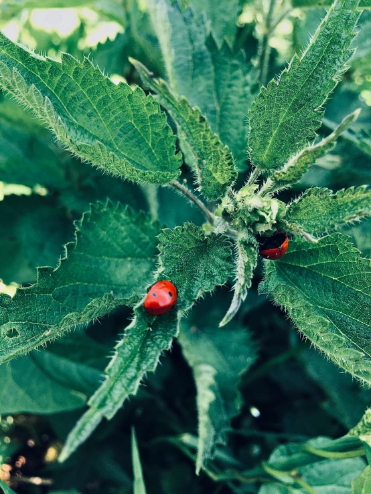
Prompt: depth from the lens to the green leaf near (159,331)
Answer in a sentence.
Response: The range from the camera to the green leaf near (159,331) is 12 cm.

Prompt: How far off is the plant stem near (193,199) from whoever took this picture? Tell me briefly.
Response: The depth of the plant stem near (193,199) is 13 cm.

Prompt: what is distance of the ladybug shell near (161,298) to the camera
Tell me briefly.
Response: The ladybug shell near (161,298) sits 12 cm from the camera.

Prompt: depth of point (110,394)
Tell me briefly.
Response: In camera coordinates, point (110,394) has a depth of 11 cm.

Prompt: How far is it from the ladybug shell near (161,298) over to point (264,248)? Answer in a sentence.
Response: The distance from the ladybug shell near (161,298) to point (264,248) is 2 cm.

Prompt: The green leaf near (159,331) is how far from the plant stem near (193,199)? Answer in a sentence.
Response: The segment joining the plant stem near (193,199) and the green leaf near (159,331) has a length of 3 cm.

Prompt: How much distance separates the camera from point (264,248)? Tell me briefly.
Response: The range from the camera to point (264,248) is 12 cm.

